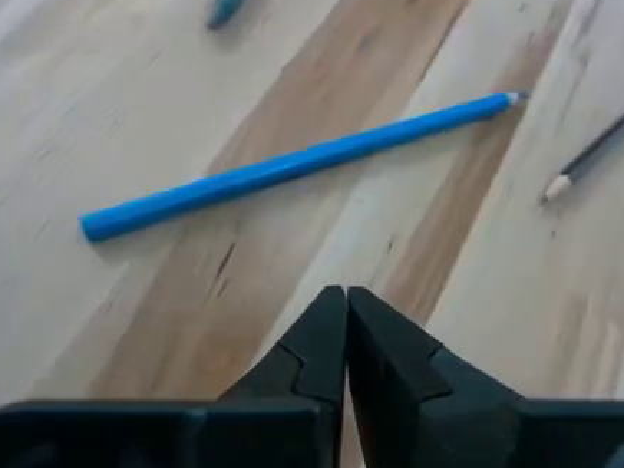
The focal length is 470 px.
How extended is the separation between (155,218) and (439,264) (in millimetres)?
93

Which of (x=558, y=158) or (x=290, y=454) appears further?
(x=558, y=158)

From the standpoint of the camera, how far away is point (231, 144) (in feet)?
0.482

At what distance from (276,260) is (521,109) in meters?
0.124

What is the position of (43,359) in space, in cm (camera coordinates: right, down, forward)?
(-6.7, 3.2, 11.6)

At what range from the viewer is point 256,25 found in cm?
16.1

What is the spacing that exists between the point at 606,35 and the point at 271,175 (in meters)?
0.188

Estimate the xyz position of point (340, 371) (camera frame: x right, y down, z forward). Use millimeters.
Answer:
(4, 20, 67)

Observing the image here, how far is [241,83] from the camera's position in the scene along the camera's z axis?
0.503 ft

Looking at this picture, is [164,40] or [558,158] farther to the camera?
[558,158]

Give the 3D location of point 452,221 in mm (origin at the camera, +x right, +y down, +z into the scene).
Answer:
(50, -4, 166)

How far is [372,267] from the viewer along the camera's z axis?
151mm

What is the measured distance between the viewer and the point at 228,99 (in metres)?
0.150

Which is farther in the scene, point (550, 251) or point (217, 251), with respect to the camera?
point (550, 251)

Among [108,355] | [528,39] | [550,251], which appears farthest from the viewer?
[528,39]

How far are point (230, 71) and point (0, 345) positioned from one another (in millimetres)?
103

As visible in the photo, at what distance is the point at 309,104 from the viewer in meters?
0.160

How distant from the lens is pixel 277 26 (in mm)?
163

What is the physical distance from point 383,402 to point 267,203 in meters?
0.085

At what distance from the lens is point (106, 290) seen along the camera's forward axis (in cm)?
12.4

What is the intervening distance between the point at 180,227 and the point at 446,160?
0.099m

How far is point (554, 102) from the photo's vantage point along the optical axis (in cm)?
19.8

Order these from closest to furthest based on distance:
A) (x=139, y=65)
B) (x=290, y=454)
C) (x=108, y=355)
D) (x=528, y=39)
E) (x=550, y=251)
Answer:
(x=290, y=454), (x=108, y=355), (x=139, y=65), (x=550, y=251), (x=528, y=39)
